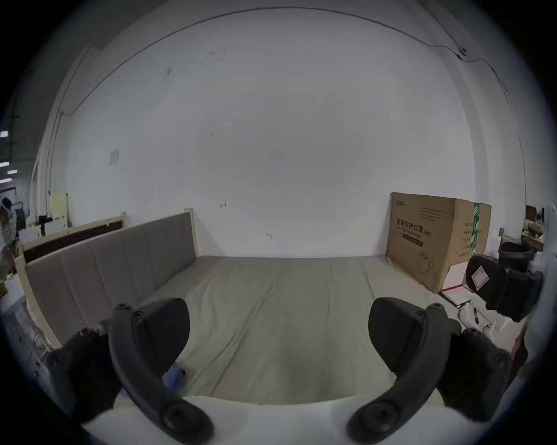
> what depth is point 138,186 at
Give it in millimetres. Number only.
1145
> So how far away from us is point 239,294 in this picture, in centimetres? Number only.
72.5
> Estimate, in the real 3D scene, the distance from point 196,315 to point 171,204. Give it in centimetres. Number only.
97.1
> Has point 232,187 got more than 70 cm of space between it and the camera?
yes
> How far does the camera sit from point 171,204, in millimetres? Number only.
1159
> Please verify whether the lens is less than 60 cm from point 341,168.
no
